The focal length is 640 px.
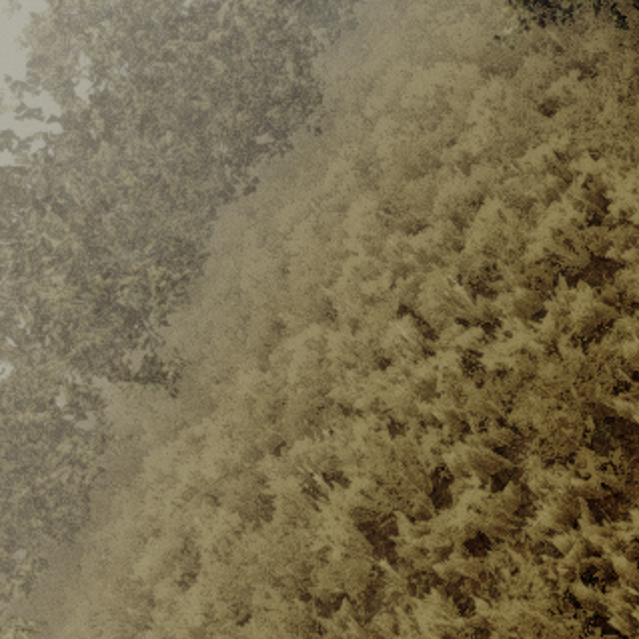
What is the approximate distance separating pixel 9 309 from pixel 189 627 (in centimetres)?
589

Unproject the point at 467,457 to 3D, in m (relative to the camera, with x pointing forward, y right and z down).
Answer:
(5.47, 1.19, 1.14)

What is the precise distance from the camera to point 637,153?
613 centimetres

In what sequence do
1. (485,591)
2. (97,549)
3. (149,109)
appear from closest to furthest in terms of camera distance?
(485,591), (97,549), (149,109)

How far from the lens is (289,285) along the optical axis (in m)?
10.1

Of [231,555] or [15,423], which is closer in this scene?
[231,555]

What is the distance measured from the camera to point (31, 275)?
10654mm

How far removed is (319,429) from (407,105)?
5.81 metres

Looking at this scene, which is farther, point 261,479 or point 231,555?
point 261,479

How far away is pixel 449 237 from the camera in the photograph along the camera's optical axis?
25.9ft

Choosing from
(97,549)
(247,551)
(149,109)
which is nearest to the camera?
(247,551)

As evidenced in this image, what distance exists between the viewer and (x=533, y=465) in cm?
492

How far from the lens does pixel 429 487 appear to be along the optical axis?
5.80 meters

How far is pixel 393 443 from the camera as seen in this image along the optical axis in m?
6.06

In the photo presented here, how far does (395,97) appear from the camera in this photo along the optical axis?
11.6 meters

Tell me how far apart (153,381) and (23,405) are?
268cm

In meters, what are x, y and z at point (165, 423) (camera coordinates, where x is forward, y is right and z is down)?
(10.39, -2.60, 1.73)

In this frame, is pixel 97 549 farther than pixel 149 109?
No

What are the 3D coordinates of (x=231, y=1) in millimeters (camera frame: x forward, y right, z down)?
(11881, -1698, -5939)

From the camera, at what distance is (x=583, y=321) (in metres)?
5.72

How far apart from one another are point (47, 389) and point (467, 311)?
6.71 m

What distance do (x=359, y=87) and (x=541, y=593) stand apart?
11.7 metres

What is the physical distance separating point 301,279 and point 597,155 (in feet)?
14.8
